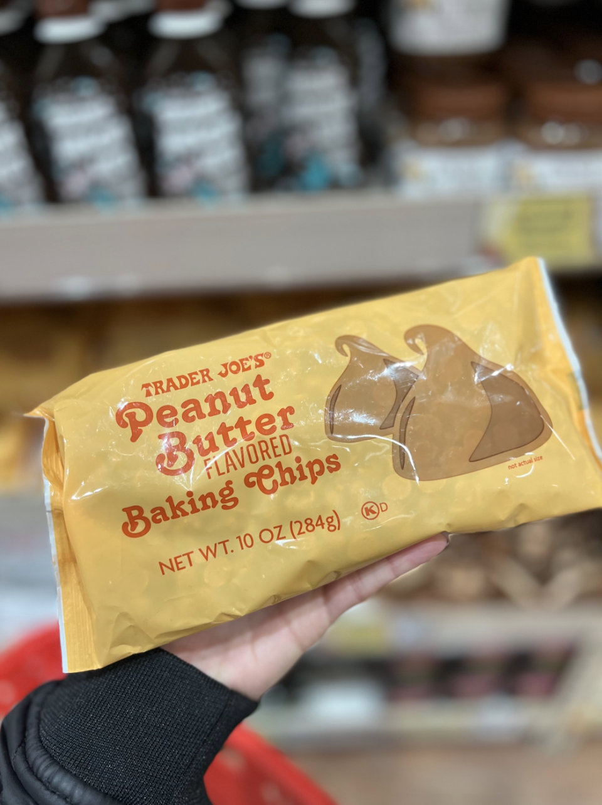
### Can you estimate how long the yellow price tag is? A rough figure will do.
Somewhere around 85 millimeters.

